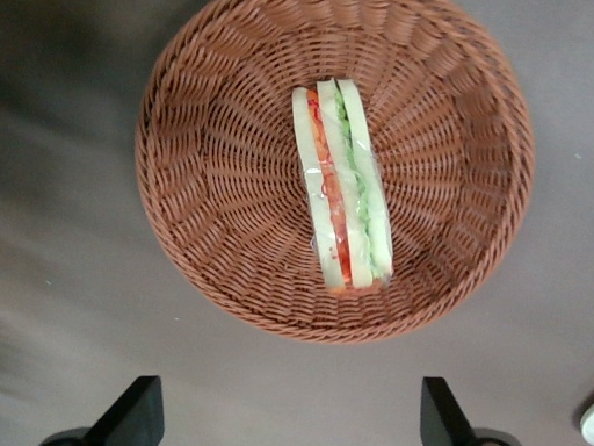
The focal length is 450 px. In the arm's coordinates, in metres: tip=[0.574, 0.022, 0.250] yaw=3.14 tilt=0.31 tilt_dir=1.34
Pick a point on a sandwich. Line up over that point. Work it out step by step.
Sandwich: pixel (341, 186)
Going straight down, the gripper lands at: (324, 218)
Error right in the picture ≈ 0.010 m
Error up in the picture ≈ 0.017 m
Picture right, in the arm's axes = (cos(yaw), sin(yaw)) = (cos(3.14), sin(3.14)) = (-1.000, 0.002)
Picture up, in the arm's axes = (-sin(yaw), cos(yaw)) = (-0.002, -1.000)
Move = error right × picture right + error up × picture up = 0.010 × (-1.000, 0.002) + 0.017 × (-0.002, -1.000) = (-0.010, -0.017) m
Target = tip + move = (0.574, 0.022) + (-0.010, -0.017) = (0.564, 0.005) m
Distance to move = √((-0.010)² + (-0.017)²) = 0.01972 m
Lined up to begin with (within 0.02 m)? 0.01972 < 0.02, so yes
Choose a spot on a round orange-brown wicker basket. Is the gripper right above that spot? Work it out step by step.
Round orange-brown wicker basket: pixel (223, 164)
Going straight down, the gripper lands at: (324, 218)
Error right in the picture ≈ -0.092 m
Error up in the picture ≈ 0.009 m
Picture right, in the arm's axes = (cos(yaw), sin(yaw)) = (cos(3.14), sin(3.14)) = (-1.000, 0.002)
Picture up, in the arm's axes = (-sin(yaw), cos(yaw)) = (-0.002, -1.000)
Move = error right × picture right + error up × picture up = -0.092 × (-1.000, 0.002) + 0.009 × (-0.002, -1.000) = (0.092, -0.009) m
Target = tip + move = (0.574, 0.022) + (0.092, -0.009) = (0.666, 0.013) m
Distance to move = √(0.092² + (-0.009)²) = 0.092 m
Lined up (within 0.02 m)? 0.092 ≥ 0.02, so no
